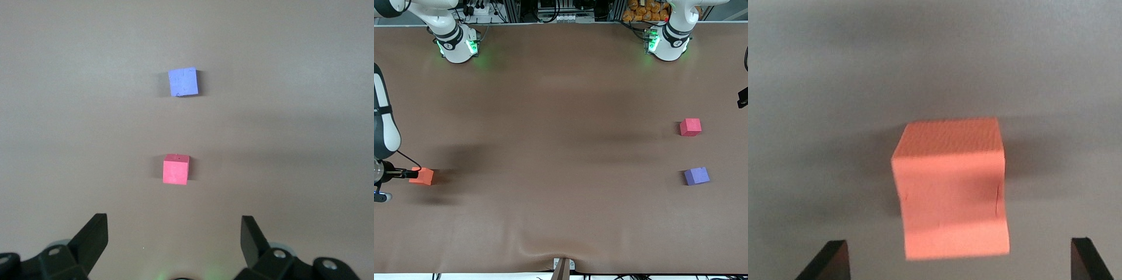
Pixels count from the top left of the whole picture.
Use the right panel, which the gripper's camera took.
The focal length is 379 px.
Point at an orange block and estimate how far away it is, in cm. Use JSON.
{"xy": [952, 188], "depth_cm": 20.7}
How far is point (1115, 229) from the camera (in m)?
0.28
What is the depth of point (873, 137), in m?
0.26
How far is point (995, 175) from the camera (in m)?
0.21
